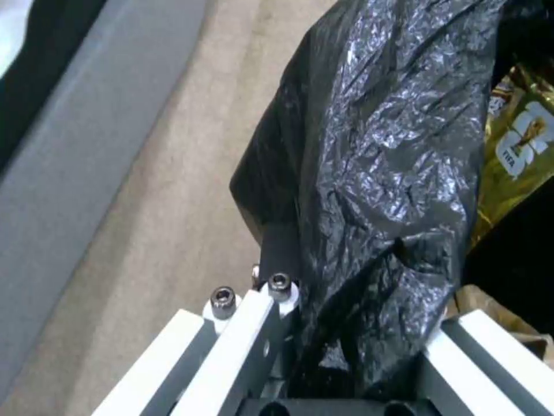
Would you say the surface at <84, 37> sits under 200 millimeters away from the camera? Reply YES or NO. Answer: NO
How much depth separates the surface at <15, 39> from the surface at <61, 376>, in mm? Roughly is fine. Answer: 151
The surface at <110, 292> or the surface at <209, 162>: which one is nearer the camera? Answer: surface at <110, 292>
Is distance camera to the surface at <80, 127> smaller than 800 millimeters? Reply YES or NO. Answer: YES
